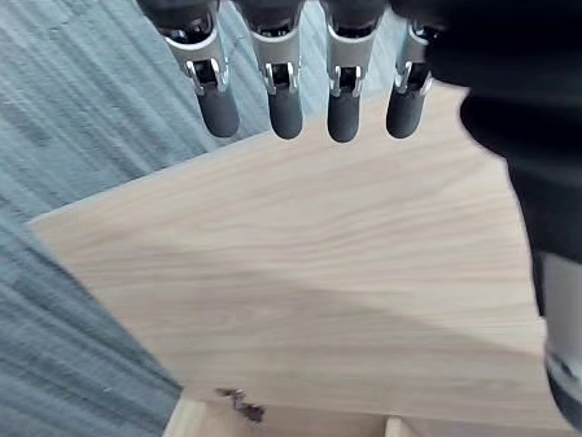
What's the 3D distance the surface at (394, 274) to the surface at (62, 143)? Answer in meters.
0.628 m
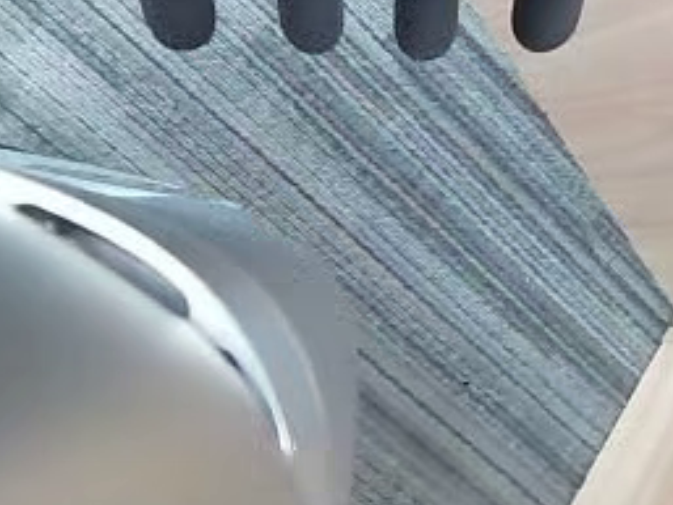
What's the 3D distance the surface at (127, 501) to the surface at (650, 79)? Answer in meters.
0.468 m
